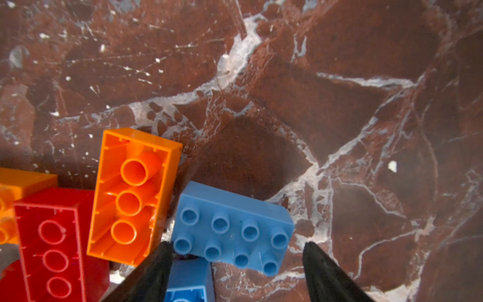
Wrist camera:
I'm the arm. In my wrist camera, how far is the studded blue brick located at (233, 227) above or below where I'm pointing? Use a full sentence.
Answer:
To bring the jaws onto the studded blue brick located at (233, 227) vertically in the wrist view, the gripper should travel 1.3 cm up.
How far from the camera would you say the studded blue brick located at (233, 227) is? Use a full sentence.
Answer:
Along the camera's viewing axis, the studded blue brick located at (233, 227) is 9.1 cm out.
